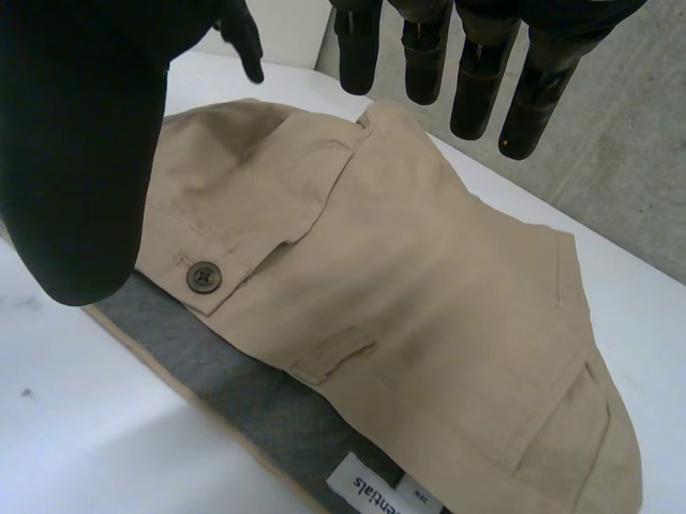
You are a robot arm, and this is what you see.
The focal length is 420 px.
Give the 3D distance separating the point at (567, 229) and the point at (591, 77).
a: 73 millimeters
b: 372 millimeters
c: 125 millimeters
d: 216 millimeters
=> d
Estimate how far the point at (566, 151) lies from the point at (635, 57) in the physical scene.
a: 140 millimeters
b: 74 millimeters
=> a
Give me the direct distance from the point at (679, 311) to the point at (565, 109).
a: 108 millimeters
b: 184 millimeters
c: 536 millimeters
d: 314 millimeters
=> d
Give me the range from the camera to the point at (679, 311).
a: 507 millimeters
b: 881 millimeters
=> a
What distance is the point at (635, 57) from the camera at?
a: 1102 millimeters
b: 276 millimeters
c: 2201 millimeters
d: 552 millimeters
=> d
